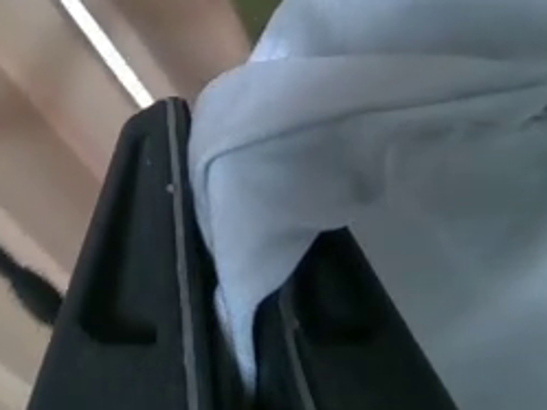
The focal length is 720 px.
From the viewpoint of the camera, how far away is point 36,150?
70.2cm

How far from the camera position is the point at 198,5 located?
660mm

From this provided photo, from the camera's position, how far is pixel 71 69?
65.2 centimetres

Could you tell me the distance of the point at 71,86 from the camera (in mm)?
664

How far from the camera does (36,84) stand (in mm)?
651
